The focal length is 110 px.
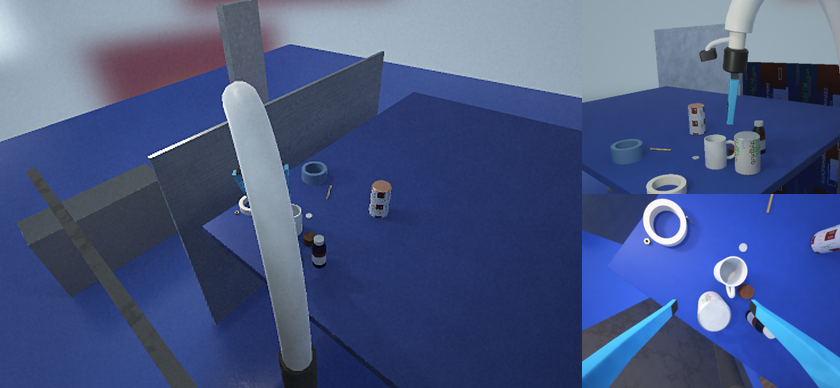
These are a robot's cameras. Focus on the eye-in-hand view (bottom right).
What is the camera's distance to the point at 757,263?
336mm

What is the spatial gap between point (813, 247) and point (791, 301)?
0.176 metres

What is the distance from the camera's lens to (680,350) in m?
0.722

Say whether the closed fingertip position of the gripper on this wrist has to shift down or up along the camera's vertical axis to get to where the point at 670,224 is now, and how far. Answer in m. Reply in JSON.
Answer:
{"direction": "up", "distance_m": 0.200}

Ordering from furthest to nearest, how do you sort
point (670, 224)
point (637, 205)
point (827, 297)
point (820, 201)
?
point (637, 205), point (827, 297), point (820, 201), point (670, 224)

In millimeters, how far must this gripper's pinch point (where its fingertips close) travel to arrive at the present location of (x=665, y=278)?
213

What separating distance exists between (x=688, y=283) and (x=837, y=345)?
602mm

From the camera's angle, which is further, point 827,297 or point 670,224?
point 827,297

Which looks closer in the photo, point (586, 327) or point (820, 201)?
point (820, 201)

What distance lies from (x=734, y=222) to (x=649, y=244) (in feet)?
0.803

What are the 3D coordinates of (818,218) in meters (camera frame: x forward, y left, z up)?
(0.330, -0.323, 0.219)

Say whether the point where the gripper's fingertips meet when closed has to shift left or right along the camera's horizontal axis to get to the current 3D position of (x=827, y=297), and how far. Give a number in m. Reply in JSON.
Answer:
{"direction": "right", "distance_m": 0.399}

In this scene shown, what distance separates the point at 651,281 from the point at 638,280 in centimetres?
3.5

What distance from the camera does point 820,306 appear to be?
38.2 centimetres

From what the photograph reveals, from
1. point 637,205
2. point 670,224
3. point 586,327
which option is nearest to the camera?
point 670,224

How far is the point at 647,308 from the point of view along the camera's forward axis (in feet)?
2.777

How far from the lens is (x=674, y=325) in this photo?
36.08 inches

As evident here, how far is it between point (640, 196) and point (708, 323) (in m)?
0.679

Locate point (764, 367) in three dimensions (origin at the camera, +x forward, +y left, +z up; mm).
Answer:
(404, -198, -281)

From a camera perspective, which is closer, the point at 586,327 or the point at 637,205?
the point at 637,205

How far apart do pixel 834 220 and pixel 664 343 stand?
91.7cm

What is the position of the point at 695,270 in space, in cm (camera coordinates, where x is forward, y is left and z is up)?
(32.3, 4.7, 6.0)

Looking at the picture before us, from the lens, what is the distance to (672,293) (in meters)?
0.328

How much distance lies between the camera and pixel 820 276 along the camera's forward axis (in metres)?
0.363

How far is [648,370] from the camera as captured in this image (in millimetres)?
483

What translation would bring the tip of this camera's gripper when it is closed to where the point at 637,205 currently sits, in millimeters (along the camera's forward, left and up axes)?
(372, 366, 440)

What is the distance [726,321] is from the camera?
240 mm
